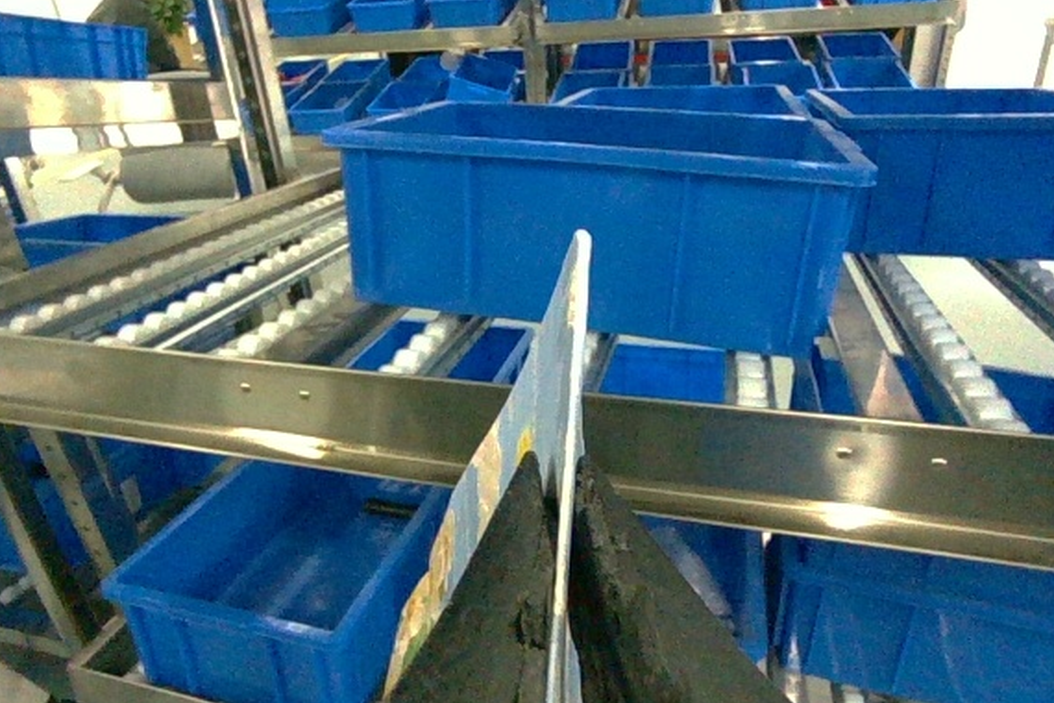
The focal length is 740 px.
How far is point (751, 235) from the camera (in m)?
0.595
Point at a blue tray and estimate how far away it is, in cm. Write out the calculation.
Position in the image: (600, 169)
Edge pixels: (348, 212), (846, 239)
Span in the image = √((846 − 348)² + (239 − 212)²) = 499 px
Physical span ≈ 43.9 cm
Depth = focal length × physical span ÷ span in the image = 740 × 43.9 ÷ 499 = 65.1 cm
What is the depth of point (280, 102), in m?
1.359
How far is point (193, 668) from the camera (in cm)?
95.4
